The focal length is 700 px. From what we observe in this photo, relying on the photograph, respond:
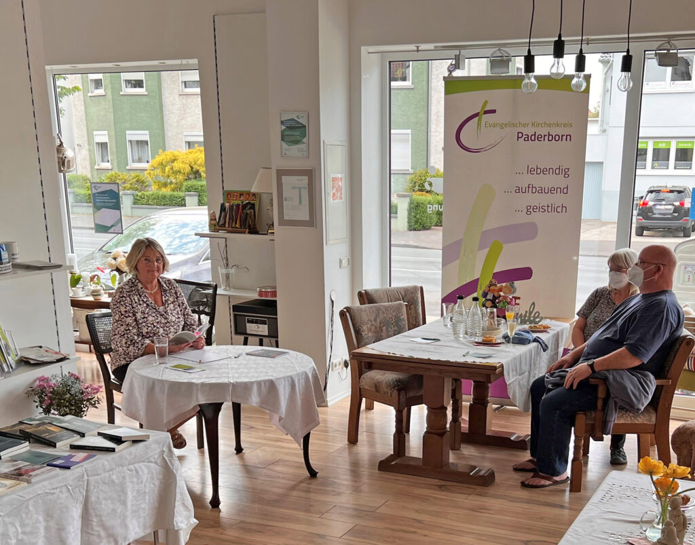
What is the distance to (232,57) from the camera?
18.5 feet

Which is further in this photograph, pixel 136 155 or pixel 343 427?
pixel 136 155

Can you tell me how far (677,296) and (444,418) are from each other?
7.19 ft

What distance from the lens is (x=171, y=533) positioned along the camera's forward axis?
9.21ft

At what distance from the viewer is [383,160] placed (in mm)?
5719

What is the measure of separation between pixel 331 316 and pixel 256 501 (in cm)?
184

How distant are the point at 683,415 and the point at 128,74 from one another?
549 centimetres

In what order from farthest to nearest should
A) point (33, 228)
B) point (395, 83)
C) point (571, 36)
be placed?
1. point (395, 83)
2. point (571, 36)
3. point (33, 228)

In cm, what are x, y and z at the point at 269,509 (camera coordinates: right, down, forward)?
(-42, 126, 371)

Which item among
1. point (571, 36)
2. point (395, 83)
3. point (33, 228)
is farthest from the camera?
point (395, 83)

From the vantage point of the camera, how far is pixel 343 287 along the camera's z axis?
5.51m

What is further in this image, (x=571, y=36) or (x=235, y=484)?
(x=571, y=36)

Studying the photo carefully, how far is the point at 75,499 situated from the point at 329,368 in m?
3.07

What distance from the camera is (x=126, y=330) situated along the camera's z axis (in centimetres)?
406

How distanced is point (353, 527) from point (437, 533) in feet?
1.36

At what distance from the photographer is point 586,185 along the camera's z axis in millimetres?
5168

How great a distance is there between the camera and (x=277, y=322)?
5441 millimetres

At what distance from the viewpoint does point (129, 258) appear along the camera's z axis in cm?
420

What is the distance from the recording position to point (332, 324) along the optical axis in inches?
211

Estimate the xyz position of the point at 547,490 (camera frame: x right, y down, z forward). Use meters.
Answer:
(1.11, 1.21, 3.90)

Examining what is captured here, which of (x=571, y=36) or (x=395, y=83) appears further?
(x=395, y=83)

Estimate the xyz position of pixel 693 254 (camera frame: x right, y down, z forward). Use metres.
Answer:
(2.46, -0.13, 4.96)

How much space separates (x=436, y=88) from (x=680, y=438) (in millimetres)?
3187
